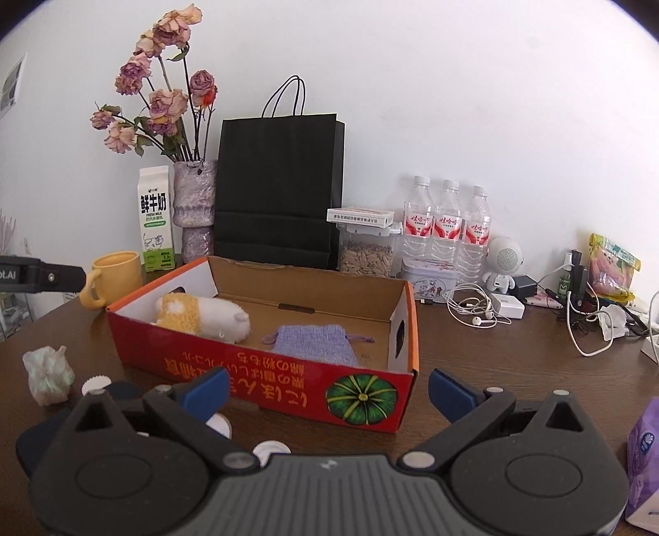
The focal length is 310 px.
**Question:** Which object has the greater depth, pixel (290, 232) or pixel (307, 445)?
A: pixel (307, 445)
B: pixel (290, 232)
**Answer:** B: pixel (290, 232)

**Question:** Judging from the image, how far is pixel (445, 46) from pixel (427, 80)?
A: 18.2 cm
B: 4.0 cm
C: 10.9 cm
D: 6.6 cm
**Answer:** C: 10.9 cm

**Question:** Find the depth of pixel (445, 46).
A: 79.0 cm
B: 46.9 cm
**Answer:** B: 46.9 cm

**Question:** At what distance from the camera does pixel (585, 339) appear?
A: 78.2 cm
B: 142.5 cm
C: 259.7 cm
D: 43.0 cm
**Answer:** D: 43.0 cm

**Question:** Please compute the straight-line distance between pixel (290, 232) and pixel (594, 290).
A: 228.9 cm
B: 72.1 cm
C: 40.5 cm
D: 128.4 cm
**Answer:** B: 72.1 cm

**Question:** From this vantage point, how far off is pixel (153, 342)?
A: 13.3 cm
B: 27.1 cm
**Answer:** B: 27.1 cm

